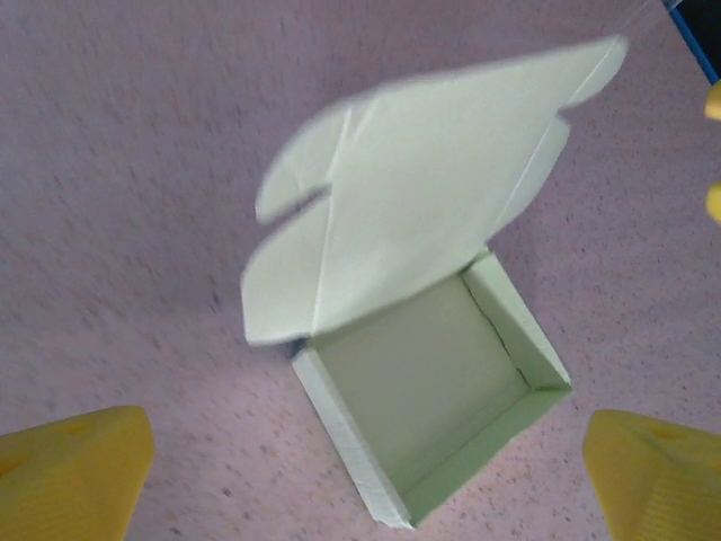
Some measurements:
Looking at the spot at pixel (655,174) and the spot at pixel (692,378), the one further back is the spot at pixel (655,174).
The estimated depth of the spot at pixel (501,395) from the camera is 308 mm.
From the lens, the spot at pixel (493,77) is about 160 mm away.
